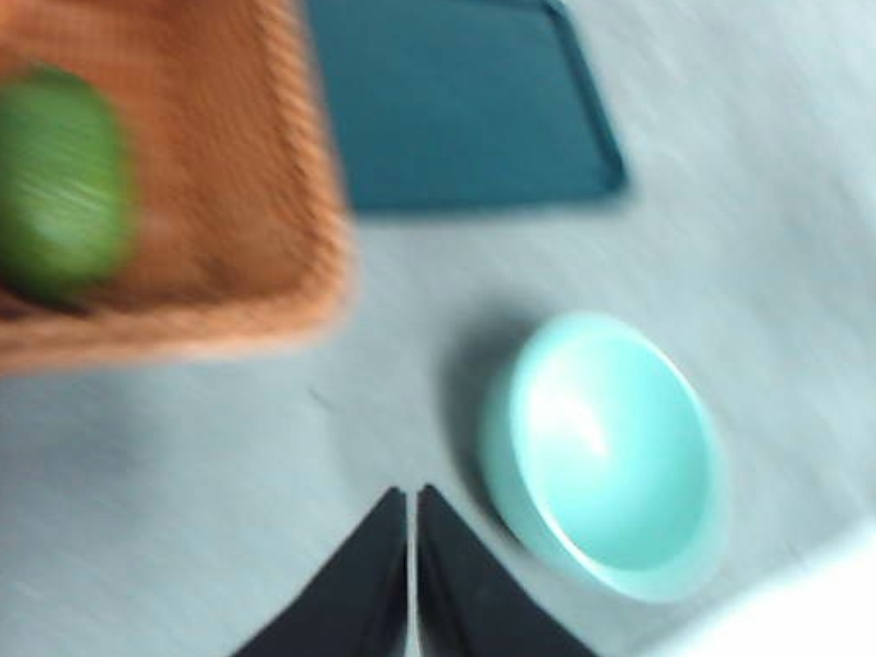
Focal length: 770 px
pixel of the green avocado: [52, 178]
